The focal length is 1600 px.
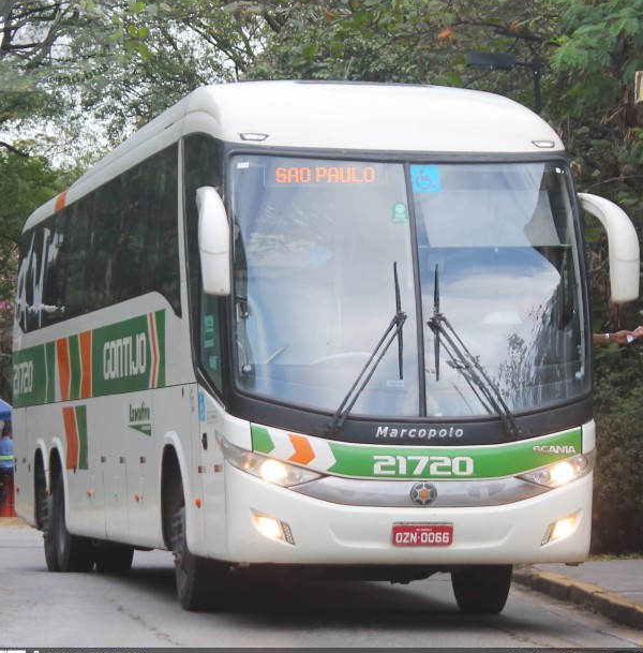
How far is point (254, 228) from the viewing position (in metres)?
10.6

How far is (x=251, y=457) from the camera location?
1013cm

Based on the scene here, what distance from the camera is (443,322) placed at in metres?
10.5

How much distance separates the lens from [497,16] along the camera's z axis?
21762mm

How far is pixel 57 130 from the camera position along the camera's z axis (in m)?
35.6

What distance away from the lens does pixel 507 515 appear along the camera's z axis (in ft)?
33.5

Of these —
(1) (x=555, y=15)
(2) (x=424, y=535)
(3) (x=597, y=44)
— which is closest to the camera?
(2) (x=424, y=535)

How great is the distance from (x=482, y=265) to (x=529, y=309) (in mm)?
433

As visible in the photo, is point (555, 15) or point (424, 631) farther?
point (555, 15)

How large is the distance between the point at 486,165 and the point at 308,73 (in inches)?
654

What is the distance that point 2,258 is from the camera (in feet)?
118

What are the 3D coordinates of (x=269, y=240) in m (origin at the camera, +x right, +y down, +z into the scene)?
(-0.34, -0.57, 10.58)

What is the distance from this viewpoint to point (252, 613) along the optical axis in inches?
456

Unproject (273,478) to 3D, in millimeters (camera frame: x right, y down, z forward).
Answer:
(-301, 959, 10083)

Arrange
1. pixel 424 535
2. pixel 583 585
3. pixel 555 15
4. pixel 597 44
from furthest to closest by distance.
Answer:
pixel 555 15, pixel 597 44, pixel 583 585, pixel 424 535

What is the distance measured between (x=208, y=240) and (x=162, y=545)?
10.1ft

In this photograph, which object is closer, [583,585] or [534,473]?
[534,473]

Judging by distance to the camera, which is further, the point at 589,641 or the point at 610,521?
the point at 610,521

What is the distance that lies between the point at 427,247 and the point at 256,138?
1.37 meters

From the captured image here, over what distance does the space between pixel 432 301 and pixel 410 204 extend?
712 mm

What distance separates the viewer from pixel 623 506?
18245 mm

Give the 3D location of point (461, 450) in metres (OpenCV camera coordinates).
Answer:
(0.89, 0.79, 10.20)

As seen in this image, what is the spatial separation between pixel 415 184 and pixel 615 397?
9703mm
